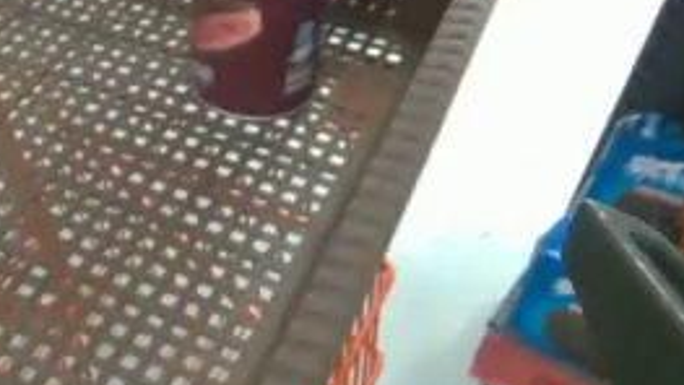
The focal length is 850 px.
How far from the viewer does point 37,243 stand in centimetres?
34.8

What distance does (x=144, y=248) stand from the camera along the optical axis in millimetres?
355

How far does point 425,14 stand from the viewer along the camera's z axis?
18.77 inches

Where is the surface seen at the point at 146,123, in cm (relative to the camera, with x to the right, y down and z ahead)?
(-9.5, -3.4, 40.8)

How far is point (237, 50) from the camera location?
38.7 cm

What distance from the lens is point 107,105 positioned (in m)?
0.41

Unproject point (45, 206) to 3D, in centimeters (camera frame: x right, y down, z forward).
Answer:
(-13.1, 0.6, 36.2)

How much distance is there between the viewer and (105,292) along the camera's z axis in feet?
1.10

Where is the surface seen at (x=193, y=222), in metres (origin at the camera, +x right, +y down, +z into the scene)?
(-0.066, 0.013, 0.373)

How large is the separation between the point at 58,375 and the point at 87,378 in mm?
11

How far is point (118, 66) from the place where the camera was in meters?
0.44

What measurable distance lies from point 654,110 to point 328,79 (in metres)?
0.45

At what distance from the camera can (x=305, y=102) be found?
43.3 cm

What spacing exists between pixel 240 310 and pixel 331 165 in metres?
0.10

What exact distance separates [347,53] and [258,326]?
18.9 centimetres

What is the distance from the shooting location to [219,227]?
0.37 m
